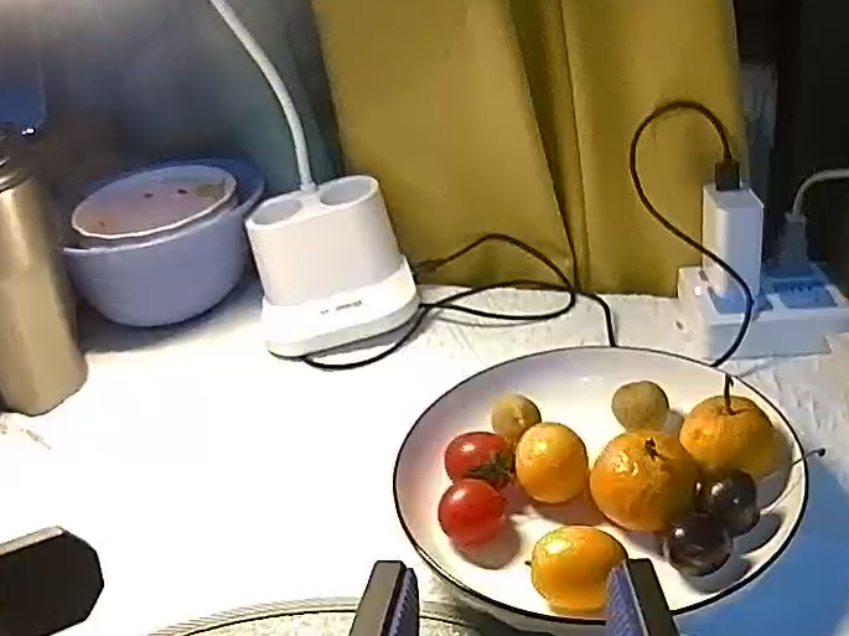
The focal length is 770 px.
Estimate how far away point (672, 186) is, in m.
0.445
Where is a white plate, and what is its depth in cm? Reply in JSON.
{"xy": [573, 383], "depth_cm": 39.0}
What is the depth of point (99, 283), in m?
0.438
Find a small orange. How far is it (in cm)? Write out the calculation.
Pixel: (642, 479)
Endpoints: (604, 513), (681, 447)
Size in the image = sqrt((681 - 604)^2 + (513 - 447)^2) = 101 px
Real size ≈ 4.1 cm
Depth = focal length * real size / size in the image = 770 * 4.1 / 101 = 31.3 cm
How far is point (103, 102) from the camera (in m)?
0.519
